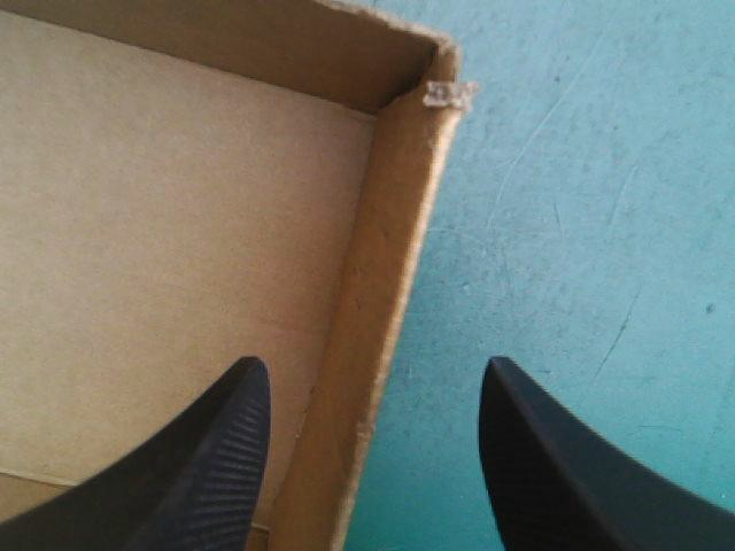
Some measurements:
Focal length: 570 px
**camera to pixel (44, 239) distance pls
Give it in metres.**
0.222 meters

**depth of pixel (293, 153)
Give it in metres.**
0.226 meters

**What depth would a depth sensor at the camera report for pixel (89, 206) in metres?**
0.222 meters

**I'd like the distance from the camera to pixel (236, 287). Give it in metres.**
0.227 meters

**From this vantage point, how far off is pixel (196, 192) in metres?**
0.224 meters

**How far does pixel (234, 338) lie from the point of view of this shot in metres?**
0.228 meters

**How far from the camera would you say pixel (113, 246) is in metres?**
0.223 meters

